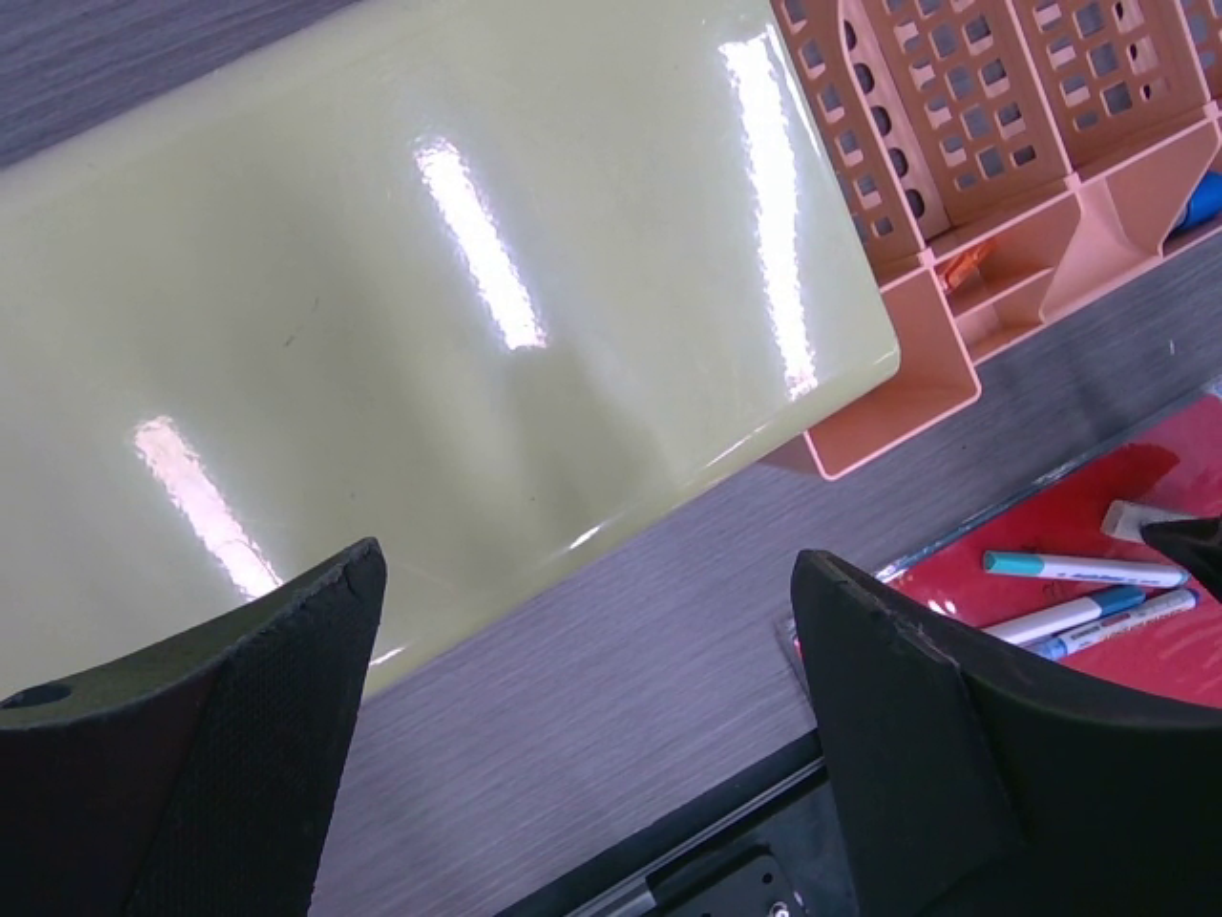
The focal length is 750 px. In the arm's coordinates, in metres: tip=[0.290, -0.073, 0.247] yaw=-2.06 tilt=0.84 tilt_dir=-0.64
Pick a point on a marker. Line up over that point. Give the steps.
Marker: at (1114, 600)
Going straight down, the gripper lands at: (565, 523)
Error right in the picture ≈ 0.334 m
Error up in the picture ≈ -0.072 m
Picture right, in the arm's axes = (cos(yaw), sin(yaw)) = (cos(-2.06), sin(-2.06)) = (-0.470, -0.883)
Picture up, in the arm's axes = (-sin(yaw), cos(yaw)) = (0.883, -0.470)
Move = error right * picture right + error up * picture up = 0.334 * (-0.470, -0.883) + (-0.072) * (0.883, -0.470) = (-0.221, -0.261) m
New position = tip + move = (0.290, -0.073) + (-0.221, -0.261) = (0.069, -0.334) m
Length of the move = sqrt((-0.221)^2 + (-0.261)^2) = 0.342 m
Lined up already (within 0.02 m)? 0.342 >= 0.02, so no
